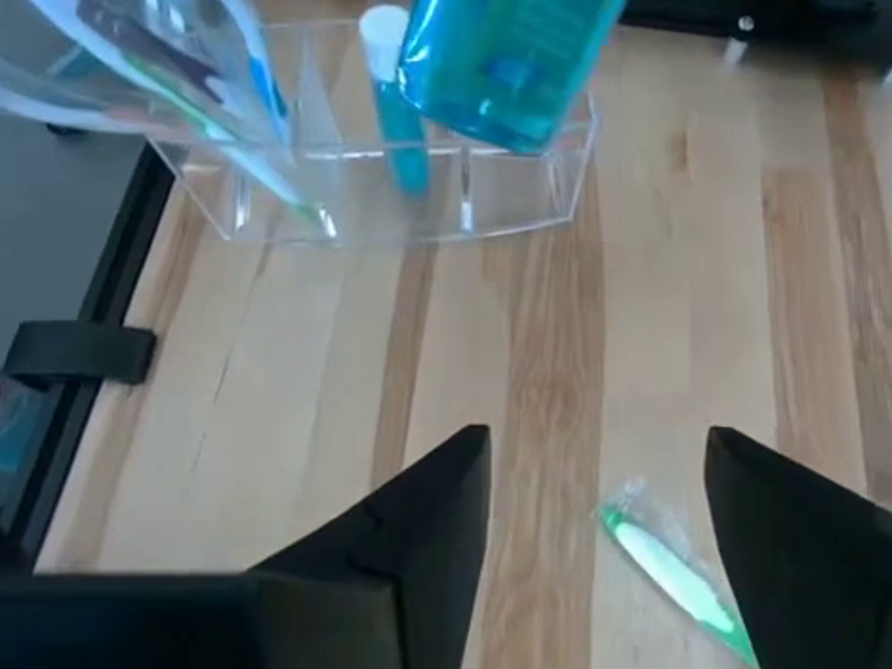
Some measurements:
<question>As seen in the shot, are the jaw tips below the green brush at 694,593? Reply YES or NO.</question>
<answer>NO</answer>
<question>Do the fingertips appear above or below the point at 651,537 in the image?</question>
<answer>above</answer>
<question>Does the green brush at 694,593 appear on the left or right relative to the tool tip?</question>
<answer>right</answer>
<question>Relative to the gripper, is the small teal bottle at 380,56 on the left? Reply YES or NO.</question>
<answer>YES</answer>
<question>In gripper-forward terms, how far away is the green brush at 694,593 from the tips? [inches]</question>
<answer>4.4 inches</answer>
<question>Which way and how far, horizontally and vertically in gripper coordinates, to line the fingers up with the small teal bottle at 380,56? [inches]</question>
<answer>left by 3.0 inches and up by 3.1 inches</answer>
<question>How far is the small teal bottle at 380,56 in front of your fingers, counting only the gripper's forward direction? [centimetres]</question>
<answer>17.9 centimetres</answer>
